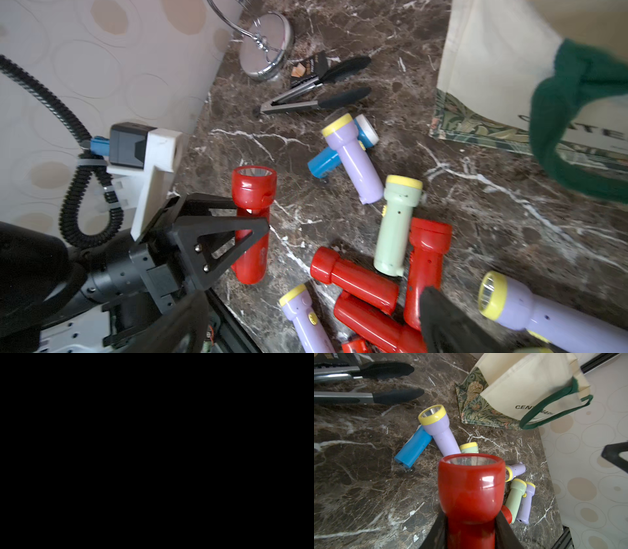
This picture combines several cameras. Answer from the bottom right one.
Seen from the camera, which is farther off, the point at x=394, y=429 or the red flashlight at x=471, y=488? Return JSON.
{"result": "point at x=394, y=429"}

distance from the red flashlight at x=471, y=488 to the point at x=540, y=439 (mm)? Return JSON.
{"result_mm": 699}

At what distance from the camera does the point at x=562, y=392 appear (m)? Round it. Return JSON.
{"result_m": 0.18}

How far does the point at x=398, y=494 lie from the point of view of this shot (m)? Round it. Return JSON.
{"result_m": 0.19}

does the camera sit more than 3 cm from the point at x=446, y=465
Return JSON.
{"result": true}

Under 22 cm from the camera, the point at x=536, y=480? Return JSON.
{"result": false}

